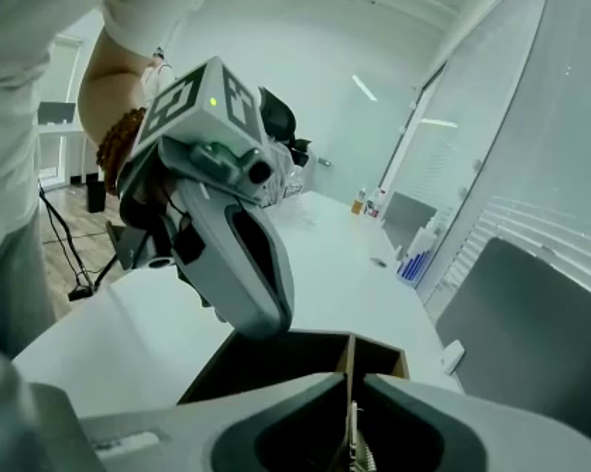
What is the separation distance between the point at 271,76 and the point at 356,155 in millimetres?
1596

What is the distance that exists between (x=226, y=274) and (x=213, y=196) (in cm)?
5.4

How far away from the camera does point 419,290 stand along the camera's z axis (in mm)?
565

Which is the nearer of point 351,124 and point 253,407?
point 253,407

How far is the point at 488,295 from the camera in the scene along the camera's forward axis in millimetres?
271

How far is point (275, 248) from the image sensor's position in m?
0.161

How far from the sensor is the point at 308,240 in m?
0.746

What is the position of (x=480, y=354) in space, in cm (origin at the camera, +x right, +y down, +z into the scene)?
(30.0, 19.7, 23.4)

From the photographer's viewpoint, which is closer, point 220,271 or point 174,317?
point 220,271

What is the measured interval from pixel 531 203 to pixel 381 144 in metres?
2.515

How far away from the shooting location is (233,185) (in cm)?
16.2

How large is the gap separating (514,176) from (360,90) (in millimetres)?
2688

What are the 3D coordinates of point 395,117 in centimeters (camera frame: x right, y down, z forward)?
(114.0, -150.6, 230.2)

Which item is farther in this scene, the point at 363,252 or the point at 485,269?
the point at 363,252

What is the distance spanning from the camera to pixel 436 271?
0.512m

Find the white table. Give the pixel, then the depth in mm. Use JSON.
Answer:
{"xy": [325, 258], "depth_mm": 648}

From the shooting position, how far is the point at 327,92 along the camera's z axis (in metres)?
2.514

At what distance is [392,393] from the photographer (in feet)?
0.216
